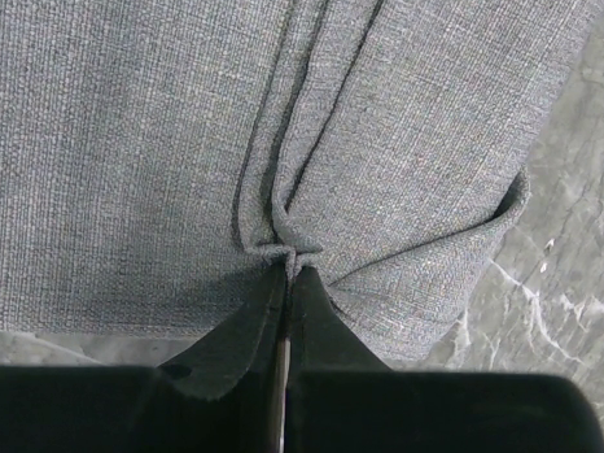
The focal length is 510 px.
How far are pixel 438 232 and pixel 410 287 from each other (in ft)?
0.063

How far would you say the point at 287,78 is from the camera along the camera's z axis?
12.3cm

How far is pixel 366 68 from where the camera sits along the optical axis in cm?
12.7

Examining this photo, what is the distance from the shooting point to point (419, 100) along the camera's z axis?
134 mm

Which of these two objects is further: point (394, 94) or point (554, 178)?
point (554, 178)

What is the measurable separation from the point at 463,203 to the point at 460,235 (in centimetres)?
1.1

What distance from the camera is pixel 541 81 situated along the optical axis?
139 millimetres

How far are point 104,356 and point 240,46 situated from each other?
0.099 metres

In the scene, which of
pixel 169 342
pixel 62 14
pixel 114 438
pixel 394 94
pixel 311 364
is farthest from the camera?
pixel 169 342

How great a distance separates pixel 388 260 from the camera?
0.155 m

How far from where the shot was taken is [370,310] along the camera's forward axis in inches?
6.39

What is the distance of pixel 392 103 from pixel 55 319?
0.107 metres

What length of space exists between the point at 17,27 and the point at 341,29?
2.77 inches

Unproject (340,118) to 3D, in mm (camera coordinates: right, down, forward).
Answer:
(10, -28, 132)

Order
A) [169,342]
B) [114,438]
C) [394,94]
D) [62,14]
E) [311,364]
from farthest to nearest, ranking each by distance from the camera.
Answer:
1. [169,342]
2. [394,94]
3. [62,14]
4. [311,364]
5. [114,438]

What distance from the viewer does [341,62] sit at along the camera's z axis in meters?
0.125

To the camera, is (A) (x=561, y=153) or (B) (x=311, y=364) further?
(A) (x=561, y=153)

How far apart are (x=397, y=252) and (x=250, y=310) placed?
6.4cm

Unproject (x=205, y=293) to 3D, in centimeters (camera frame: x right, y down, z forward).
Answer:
(-2.8, 1.9, 14.8)

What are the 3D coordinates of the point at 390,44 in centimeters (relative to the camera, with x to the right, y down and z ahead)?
(2.2, -4.5, 12.6)

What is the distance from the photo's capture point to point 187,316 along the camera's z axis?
150 mm

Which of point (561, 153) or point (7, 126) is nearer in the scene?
point (7, 126)

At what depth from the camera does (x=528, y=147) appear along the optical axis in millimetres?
149
